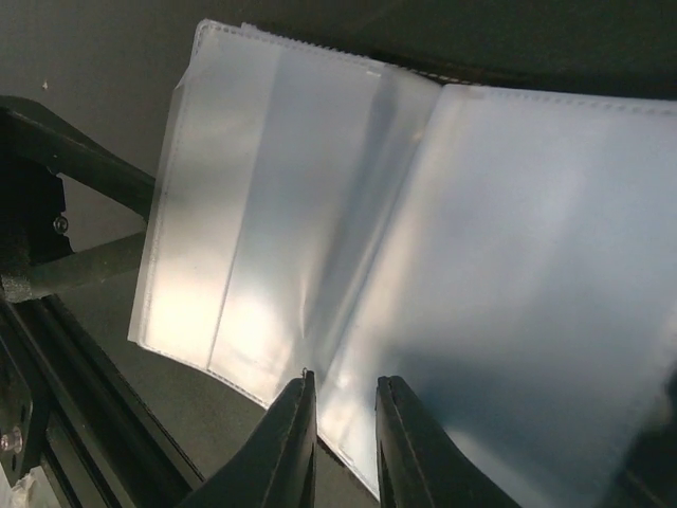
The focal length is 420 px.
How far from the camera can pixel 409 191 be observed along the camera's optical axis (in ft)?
0.318

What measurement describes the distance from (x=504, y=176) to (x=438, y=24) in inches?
1.78

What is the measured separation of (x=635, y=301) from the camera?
71 millimetres

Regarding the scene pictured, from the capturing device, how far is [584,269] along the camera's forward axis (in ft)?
0.248

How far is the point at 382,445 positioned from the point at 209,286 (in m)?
0.066

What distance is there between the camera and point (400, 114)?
0.318 ft

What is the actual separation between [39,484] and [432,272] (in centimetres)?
27.8

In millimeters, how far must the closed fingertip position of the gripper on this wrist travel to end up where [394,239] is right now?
39

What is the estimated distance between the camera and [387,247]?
100mm

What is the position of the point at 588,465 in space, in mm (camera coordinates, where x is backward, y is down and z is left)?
(-76, 39, -47)

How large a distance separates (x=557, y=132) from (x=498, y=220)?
0.020 meters

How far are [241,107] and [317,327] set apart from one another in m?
0.063

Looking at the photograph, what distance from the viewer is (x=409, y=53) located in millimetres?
106

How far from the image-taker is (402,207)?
98 mm

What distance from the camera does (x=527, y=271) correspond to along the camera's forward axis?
0.081m

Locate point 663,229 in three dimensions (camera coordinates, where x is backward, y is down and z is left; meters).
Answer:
(-0.069, -0.004, -0.055)

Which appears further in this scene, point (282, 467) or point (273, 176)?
point (273, 176)

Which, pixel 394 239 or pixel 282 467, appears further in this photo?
pixel 394 239

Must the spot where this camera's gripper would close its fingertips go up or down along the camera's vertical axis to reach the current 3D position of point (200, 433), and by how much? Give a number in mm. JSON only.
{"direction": "down", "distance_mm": 34}

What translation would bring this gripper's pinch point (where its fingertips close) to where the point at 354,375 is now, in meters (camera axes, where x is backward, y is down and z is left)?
(-0.010, -0.003, -0.002)

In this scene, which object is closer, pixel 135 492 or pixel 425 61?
pixel 425 61

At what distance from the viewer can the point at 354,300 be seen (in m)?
0.106

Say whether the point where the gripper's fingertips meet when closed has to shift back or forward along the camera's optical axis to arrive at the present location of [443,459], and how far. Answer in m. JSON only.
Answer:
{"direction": "back", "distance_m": 0.036}

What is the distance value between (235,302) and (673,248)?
0.330 ft

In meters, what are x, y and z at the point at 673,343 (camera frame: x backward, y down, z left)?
(-0.068, 0.015, -0.057)

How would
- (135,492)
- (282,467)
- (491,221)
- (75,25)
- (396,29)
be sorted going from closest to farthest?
(282,467)
(491,221)
(396,29)
(135,492)
(75,25)

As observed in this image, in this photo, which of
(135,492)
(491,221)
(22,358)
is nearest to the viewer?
(491,221)
